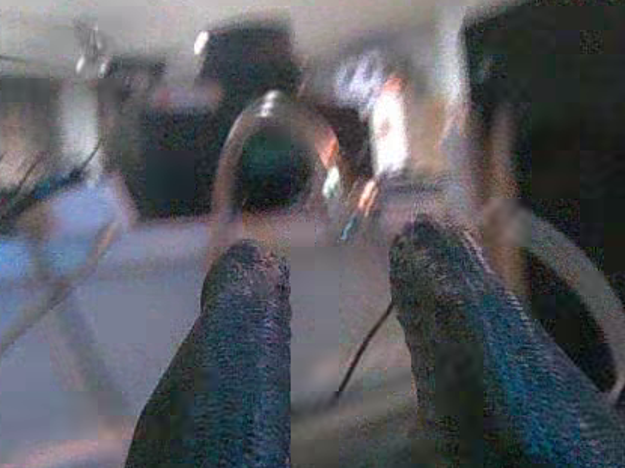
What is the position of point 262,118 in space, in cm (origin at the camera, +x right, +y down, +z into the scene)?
(-4.2, -9.7, 51.0)

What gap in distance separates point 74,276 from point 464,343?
0.511 meters

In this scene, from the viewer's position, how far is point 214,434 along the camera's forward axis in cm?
6.1

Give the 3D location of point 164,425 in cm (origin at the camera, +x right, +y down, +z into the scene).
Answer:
(-1.5, 2.0, 6.3)

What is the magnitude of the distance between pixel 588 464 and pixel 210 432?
0.119 ft

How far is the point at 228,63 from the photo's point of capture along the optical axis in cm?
79.7

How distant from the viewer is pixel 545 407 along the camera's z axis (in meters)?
0.062

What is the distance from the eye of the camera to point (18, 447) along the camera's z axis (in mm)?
513

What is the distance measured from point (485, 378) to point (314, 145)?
0.382m

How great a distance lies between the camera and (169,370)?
7.1 cm

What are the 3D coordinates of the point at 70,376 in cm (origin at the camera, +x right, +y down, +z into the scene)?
(-21.3, 12.6, 53.0)

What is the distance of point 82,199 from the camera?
0.518 metres

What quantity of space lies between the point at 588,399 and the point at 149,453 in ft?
0.148

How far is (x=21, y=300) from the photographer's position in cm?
50.4

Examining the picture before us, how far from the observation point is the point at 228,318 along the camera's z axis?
76mm

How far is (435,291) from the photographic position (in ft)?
0.272
